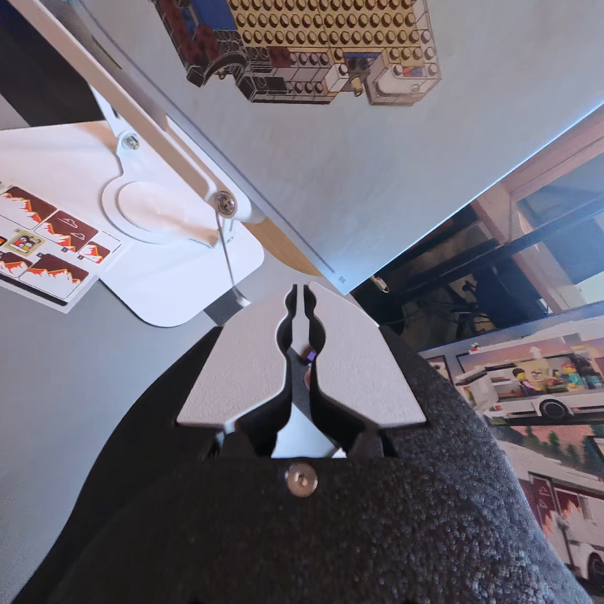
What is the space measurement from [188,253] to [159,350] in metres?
0.11

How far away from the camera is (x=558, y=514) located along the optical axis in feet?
0.66

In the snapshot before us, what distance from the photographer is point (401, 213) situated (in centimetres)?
11.5

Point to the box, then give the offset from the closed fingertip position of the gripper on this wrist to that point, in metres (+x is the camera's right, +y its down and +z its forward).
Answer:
(539, 392), offset (0.196, 0.083, 0.065)

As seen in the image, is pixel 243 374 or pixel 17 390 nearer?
pixel 243 374

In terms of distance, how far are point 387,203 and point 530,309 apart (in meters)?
1.69

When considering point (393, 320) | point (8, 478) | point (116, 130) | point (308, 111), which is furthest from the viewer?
point (393, 320)

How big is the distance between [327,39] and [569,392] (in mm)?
278

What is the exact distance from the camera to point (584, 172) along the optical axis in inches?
82.26

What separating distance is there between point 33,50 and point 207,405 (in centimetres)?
44.2

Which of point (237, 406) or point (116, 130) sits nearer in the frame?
point (237, 406)

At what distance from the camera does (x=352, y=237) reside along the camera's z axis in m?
0.12

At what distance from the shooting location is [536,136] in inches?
3.63

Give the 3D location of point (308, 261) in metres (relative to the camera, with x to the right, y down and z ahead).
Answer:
(0.004, -0.023, 0.146)

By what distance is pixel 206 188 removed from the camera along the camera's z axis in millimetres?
124

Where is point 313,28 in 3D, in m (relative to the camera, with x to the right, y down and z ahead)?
(0.004, -0.103, 0.095)

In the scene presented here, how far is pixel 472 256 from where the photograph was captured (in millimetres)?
1527

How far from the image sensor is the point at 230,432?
62 mm
